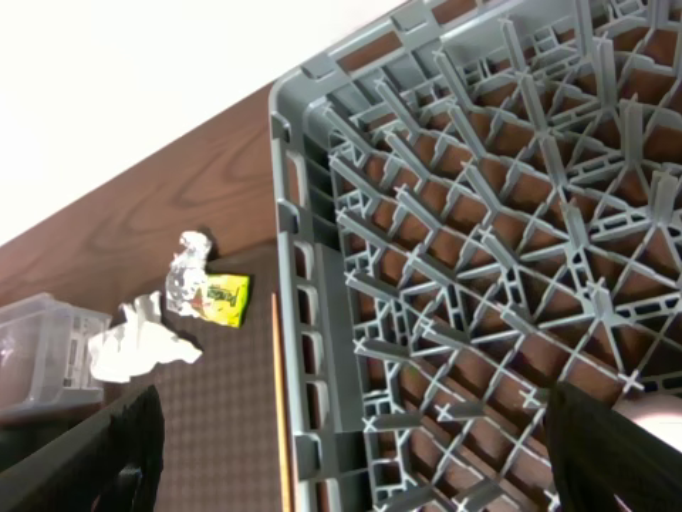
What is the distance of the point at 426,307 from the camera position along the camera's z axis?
15.23 inches

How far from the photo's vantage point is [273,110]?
436 millimetres

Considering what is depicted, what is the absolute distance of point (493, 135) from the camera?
402 millimetres

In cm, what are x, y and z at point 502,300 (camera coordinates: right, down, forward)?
(12.8, 3.6, 36.2)

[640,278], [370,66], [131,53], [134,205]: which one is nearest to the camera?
[640,278]

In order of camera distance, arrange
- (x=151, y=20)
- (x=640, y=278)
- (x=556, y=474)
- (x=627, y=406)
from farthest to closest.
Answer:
(x=151, y=20) → (x=640, y=278) → (x=627, y=406) → (x=556, y=474)

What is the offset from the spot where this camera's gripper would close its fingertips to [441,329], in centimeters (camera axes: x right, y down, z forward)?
(6.9, 1.8, 23.5)

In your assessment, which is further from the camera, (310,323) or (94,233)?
(94,233)

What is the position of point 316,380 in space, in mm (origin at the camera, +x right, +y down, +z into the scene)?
(-19, 95, 355)

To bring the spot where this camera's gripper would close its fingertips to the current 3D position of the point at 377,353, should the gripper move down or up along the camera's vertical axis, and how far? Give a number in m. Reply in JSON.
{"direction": "down", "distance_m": 0.040}

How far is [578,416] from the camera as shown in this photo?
75mm

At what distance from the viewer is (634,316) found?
307 mm

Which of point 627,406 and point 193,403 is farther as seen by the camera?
point 193,403

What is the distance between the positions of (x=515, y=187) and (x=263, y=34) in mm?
345

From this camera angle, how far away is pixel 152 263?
0.629 metres

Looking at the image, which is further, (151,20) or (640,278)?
(151,20)

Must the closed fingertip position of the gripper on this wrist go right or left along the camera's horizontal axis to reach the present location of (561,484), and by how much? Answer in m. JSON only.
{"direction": "right", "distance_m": 0.038}

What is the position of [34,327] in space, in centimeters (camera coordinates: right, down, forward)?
(-44.2, 10.4, 68.0)

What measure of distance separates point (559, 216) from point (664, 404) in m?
0.167

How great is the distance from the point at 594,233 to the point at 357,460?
256 millimetres

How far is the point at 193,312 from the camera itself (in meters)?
0.539

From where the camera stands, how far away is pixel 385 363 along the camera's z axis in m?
0.397

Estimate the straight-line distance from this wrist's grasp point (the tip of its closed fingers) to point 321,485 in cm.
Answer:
27.5

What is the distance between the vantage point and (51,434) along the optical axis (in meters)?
0.638

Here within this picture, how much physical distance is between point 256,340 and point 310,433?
17.9 centimetres

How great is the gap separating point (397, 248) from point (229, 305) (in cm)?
21.0

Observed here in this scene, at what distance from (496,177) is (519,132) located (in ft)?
0.142
